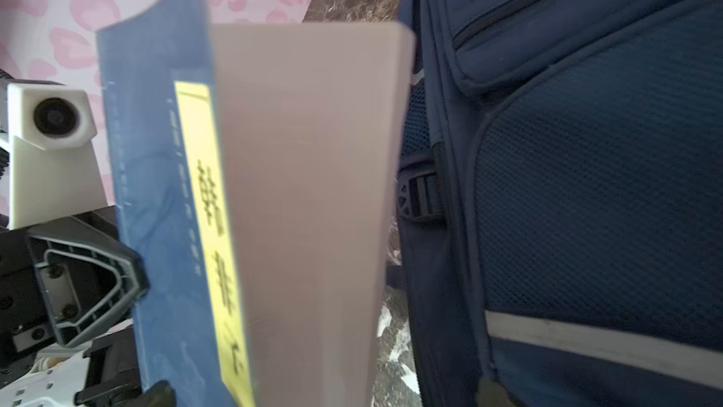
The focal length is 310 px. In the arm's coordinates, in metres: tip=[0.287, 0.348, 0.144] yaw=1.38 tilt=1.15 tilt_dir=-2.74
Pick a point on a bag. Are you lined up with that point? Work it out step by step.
Bag: at (603, 182)
Spot straight below the gripper: (479, 357)
Offset right in the image ≈ 0.068 m
Offset up in the image ≈ 0.057 m
Image right, in the arm's axes = (cos(yaw), sin(yaw)) = (cos(1.38), sin(1.38)) = (0.190, 0.982)
Image up, in the arm's axes = (-sin(yaw), cos(yaw)) = (-0.982, 0.190)
Move = offset right × image right + offset up × image up = 0.068 × (0.190, 0.982) + 0.057 × (-0.982, 0.190) = (-0.043, 0.078) m
New position = tip + move = (0.287, 0.348) + (-0.043, 0.078) = (0.244, 0.426) m
Length of the move = √((-0.043)² + 0.078²) = 0.089 m
Lined up (within 0.02 m)? 0.089 ≥ 0.02, so no
